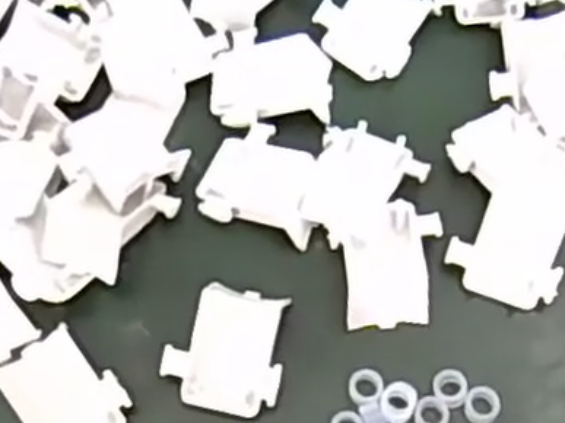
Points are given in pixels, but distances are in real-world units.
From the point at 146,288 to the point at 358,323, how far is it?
5.7cm

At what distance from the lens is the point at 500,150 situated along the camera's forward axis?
0.912ft

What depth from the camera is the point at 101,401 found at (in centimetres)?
25.3

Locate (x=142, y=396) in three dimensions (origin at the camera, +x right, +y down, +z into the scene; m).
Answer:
(-0.035, 0.046, 0.257)

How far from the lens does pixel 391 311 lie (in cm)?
26.7

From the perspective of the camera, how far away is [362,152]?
0.281 m

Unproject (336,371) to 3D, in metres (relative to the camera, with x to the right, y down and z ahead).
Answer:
(0.014, 0.041, 0.260)

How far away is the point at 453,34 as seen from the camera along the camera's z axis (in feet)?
0.975

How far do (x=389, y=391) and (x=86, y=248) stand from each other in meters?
0.087

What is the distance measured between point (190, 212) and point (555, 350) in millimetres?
104

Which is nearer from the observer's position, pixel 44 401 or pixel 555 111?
pixel 44 401

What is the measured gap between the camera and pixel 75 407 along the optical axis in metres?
0.252

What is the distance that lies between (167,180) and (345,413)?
0.081m

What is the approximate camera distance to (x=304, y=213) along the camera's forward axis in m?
0.273

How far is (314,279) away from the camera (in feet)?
0.892

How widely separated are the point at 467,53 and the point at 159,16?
0.090 meters

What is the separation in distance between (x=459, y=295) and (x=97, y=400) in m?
0.096

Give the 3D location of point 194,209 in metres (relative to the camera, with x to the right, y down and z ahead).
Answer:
(-0.024, -0.001, 0.278)

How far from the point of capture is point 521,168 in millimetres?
275
